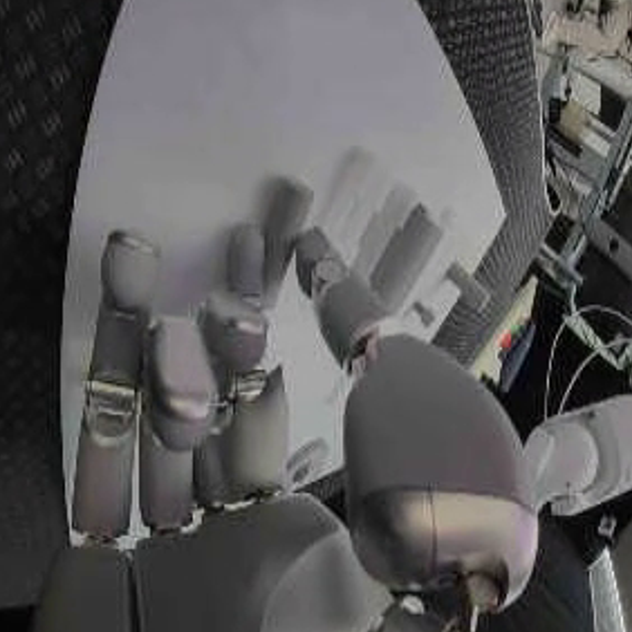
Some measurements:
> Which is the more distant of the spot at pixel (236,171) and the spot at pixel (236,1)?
The spot at pixel (236,171)
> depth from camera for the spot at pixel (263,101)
10.0 centimetres
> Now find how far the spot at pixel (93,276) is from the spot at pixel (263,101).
8.4 centimetres
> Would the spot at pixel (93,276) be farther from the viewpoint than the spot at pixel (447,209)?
No
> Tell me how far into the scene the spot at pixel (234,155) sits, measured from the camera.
10.5 centimetres
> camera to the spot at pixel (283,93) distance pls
10.2 centimetres
